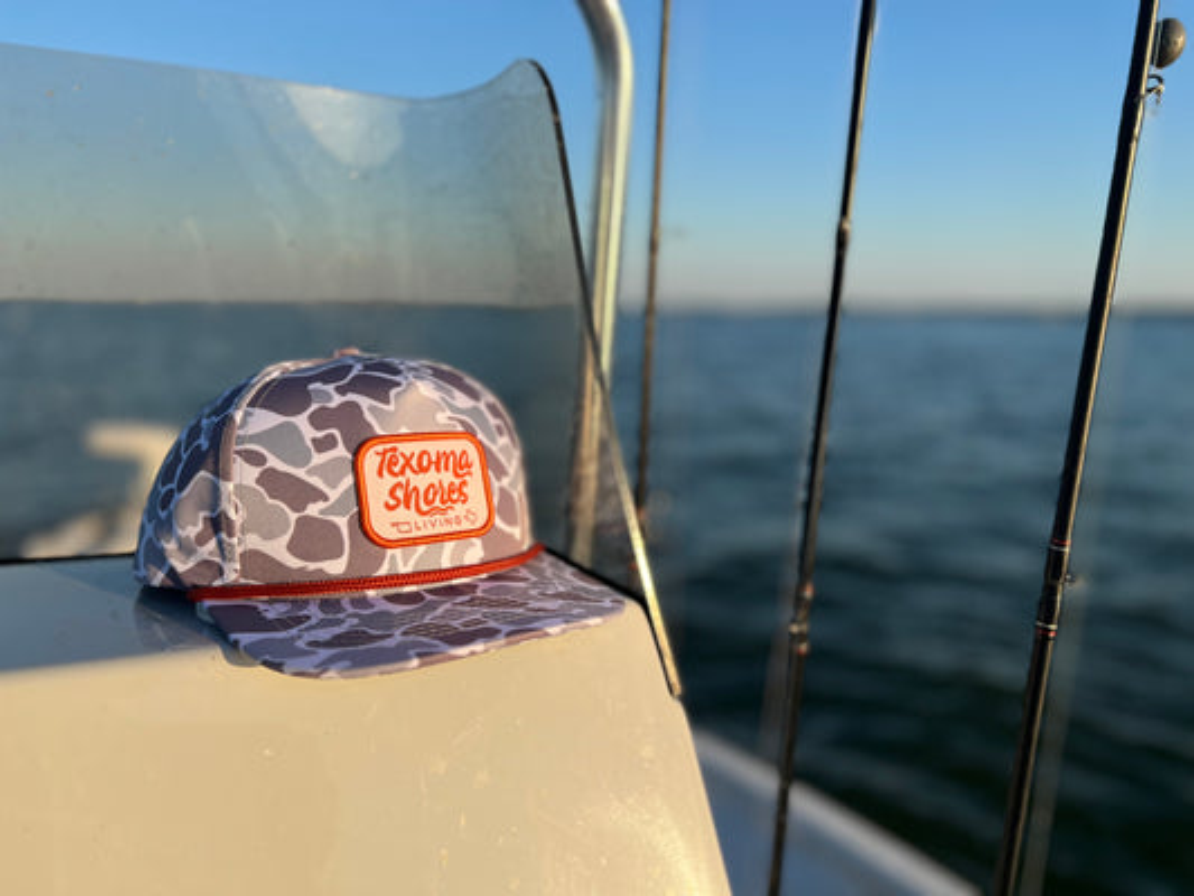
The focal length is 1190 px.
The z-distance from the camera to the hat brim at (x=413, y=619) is 56 centimeters.
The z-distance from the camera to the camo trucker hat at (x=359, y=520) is 57 centimeters.
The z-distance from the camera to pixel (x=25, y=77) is 69 centimeters.
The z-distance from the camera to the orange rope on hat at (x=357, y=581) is 57 centimeters.
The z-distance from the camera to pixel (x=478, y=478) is 61 centimeters.
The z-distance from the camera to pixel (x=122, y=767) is 49 centimeters.
